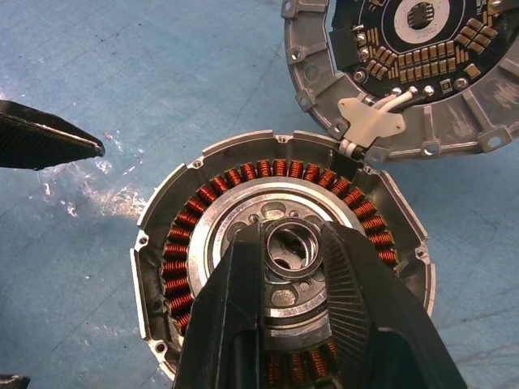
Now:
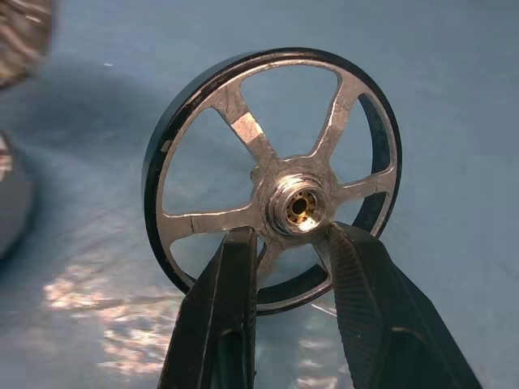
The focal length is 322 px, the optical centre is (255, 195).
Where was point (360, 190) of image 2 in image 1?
moved
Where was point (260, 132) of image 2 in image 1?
moved
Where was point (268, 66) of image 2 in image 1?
moved
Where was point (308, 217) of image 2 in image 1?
moved
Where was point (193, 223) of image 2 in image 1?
moved
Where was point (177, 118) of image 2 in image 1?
moved
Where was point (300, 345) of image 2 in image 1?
out of view
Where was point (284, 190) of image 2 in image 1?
moved
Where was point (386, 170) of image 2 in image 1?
moved
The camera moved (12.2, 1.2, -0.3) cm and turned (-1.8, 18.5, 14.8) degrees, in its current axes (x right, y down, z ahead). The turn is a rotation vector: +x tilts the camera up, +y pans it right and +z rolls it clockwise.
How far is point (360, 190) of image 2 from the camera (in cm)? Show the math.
Same point in image 1: it moved, so can't triangulate
Estimated depth ≈ 10.3 cm
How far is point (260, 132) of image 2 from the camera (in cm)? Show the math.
Same point in image 1: it moved, so can't triangulate
Estimated depth ≈ 8.8 cm
